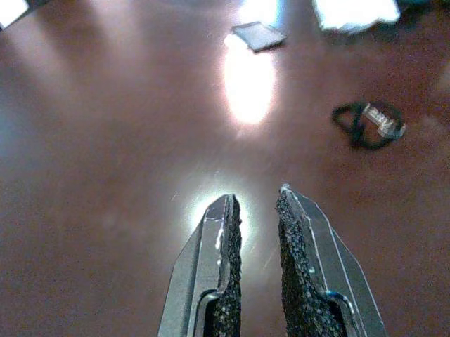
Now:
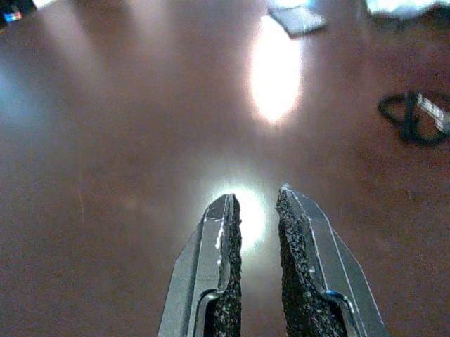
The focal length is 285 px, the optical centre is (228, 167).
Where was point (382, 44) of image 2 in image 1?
[336, 58]
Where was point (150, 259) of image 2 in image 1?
[130, 271]
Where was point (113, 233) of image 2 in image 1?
[94, 250]
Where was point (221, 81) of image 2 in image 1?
[190, 98]
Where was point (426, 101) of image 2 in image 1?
[373, 109]
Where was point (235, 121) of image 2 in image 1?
[204, 136]
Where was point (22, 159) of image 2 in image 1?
out of view
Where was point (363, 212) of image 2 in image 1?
hidden
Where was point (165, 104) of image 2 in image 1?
[138, 123]
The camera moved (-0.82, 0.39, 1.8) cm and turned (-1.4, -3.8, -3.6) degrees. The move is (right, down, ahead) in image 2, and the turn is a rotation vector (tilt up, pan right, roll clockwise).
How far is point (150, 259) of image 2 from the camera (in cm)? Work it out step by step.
Match in image 1: (130, 271)
Lens distortion: small
With the camera's turn undone = (130, 271) rotated by (1.4, 3.8, 3.6) degrees = (146, 256)
Shift in x = 146 - 150 = -4 px, too small to triangulate
Depth ≈ 16.7 cm
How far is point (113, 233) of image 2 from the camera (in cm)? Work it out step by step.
Match in image 1: (94, 250)
Lens distortion: small
With the camera's turn undone = (94, 250) rotated by (1.4, 3.8, 3.6) degrees = (113, 233)
Shift in x = 113 - 113 = 0 px, too small to triangulate
Depth ≈ 18.4 cm
